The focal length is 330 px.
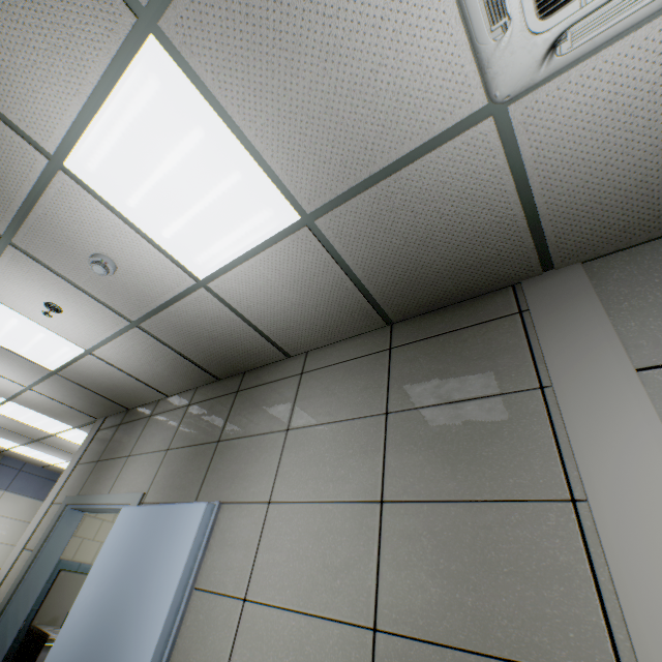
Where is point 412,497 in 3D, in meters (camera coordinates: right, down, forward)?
(0.39, 0.80, 1.60)

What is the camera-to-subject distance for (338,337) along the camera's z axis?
8.59ft

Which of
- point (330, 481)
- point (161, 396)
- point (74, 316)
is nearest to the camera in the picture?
point (330, 481)

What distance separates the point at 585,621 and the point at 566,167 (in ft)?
5.59

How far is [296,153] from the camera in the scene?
159cm

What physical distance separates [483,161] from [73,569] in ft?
20.2

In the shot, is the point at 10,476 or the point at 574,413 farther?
the point at 10,476

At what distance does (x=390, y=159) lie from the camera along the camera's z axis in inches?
60.8

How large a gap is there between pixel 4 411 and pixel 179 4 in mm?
6951

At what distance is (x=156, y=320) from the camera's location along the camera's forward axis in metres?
2.82

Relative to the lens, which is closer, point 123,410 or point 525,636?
point 525,636

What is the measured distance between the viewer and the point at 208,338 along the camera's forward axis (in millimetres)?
2918

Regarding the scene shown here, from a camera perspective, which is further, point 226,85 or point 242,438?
point 242,438

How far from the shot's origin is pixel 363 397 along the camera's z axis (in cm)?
216

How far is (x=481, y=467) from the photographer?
1496 mm

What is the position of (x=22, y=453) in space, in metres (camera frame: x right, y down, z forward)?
(-7.35, 2.92, 7.88)

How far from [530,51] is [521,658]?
2041 mm

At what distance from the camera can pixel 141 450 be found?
11.9ft

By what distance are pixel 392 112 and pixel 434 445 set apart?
1.56 meters

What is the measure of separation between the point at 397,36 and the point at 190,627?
10.0 ft

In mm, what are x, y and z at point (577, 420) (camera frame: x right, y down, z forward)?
(1016, 369, 1363)

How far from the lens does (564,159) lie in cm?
143

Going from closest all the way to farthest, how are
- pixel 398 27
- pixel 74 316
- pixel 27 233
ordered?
pixel 398 27
pixel 27 233
pixel 74 316
